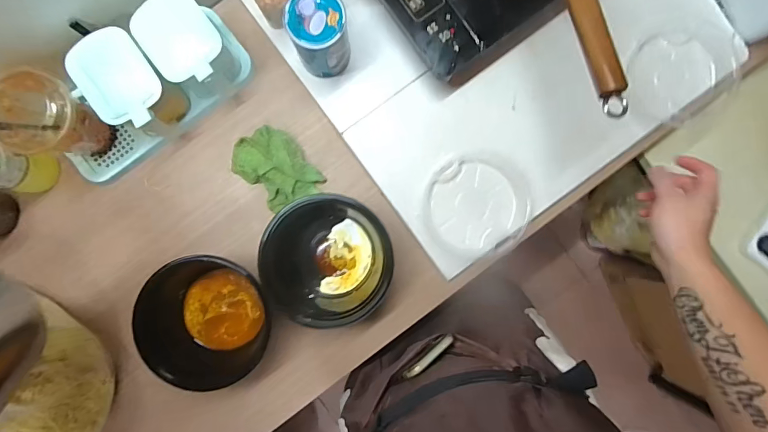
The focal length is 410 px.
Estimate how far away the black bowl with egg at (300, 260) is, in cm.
55.6
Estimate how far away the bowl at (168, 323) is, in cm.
55.4
